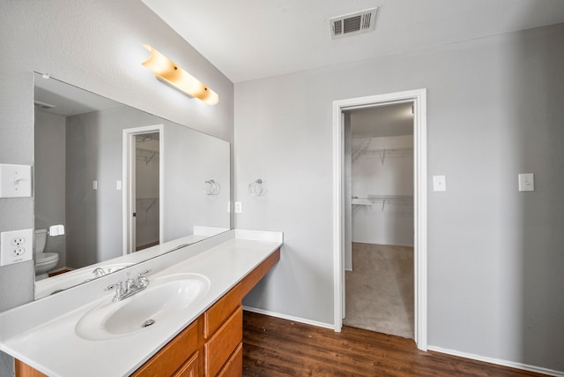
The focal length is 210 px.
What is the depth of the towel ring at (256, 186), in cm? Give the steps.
Edges: (248, 189), (265, 189)
True size ≈ 18.0 cm
Apparent size = 265 − 248 = 17 px
Depth = focal length × true size ÷ apparent size = 210 × 18.0 ÷ 17 = 222.4 cm
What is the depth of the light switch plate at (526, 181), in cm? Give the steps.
Edges: (526, 173), (526, 191)
True size ≈ 12.7 cm
Apparent size = 191 − 173 = 18 px
Depth = focal length × true size ÷ apparent size = 210 × 12.7 ÷ 18 = 148.2 cm
